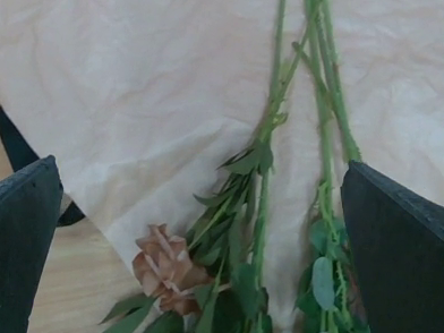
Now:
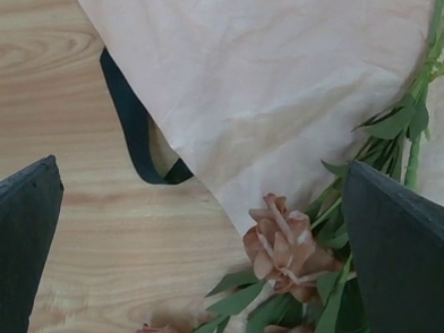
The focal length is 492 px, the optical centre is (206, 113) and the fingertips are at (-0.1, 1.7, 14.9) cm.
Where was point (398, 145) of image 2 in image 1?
[251, 179]
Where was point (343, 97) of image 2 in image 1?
[208, 144]
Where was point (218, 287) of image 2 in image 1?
[109, 314]
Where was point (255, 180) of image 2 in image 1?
[139, 217]
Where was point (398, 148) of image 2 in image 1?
[252, 181]
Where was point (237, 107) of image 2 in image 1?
[121, 155]
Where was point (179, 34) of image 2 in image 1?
[70, 95]
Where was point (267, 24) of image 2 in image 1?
[145, 86]
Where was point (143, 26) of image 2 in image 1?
[36, 88]
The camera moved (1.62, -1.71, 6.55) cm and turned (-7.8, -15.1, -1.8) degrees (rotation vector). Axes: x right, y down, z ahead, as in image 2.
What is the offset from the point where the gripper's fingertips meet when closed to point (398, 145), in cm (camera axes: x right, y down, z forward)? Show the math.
In image 1: (251, 179)
Lens distortion: small
Without the rotation = (251, 179) rotated by (7.8, 15.1, 1.8) degrees = (386, 117)
Shift in y = 117 − 145 = -28 px
Pixels from centre = 117 − 113 = 4 px
Depth = (focal length × move down − pixels from centre × move ahead) ÷ shift = (492 × (-1.71) − 4 × 6.55) ÷ (-28) = (-841.32 − 26.2) ÷ (-28) = -867.52 ÷ (-28) = 31.0 cm
Right of the camera = (x − centre x) × depth ÷ focal length = (398 − 206) × 31.0 ÷ 492 = 12.1 cm
Down from the camera = (y − centre y) × depth ÷ focal length = (145 − 113) × 31.0 ÷ 492 = 2.0 cm
Offset = (right, down, depth) − fingertips = (12.1, 2.0, 31.0) − (-0.1, 1.7, 14.9) = (12.2, 0.3, 16.1) cm
Between the fingers? no
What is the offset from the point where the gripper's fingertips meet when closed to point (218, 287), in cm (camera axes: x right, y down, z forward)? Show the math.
In image 1: (109, 314)
Lens distortion: small
Without the rotation = (109, 314) rotated by (7.8, 15.1, 1.8) degrees = (237, 236)
Shift in y = 236 − 287 = -51 px
Pixels from centre = 236 − 113 = 123 px
Depth = (focal length × move down − pixels from centre × move ahead) ÷ shift = (492 × (-1.71) − 123 × 6.55) ÷ (-51) = (-841.32 − 805.65) ÷ (-51) = -1646.97 ÷ (-51) = 32.3 cm
Right of the camera = (x − centre x) × depth ÷ focal length = (218 − 206) × 32.3 ÷ 492 = 0.8 cm
Down from the camera = (y − centre y) × depth ÷ focal length = (287 − 113) × 32.3 ÷ 492 = 11.4 cm
Offset = (right, down, depth) − fingertips = (0.8, 11.4, 32.3) − (-0.1, 1.7, 14.9) = (0.9, 9.7, 17.4) cm
Between the fingers? no
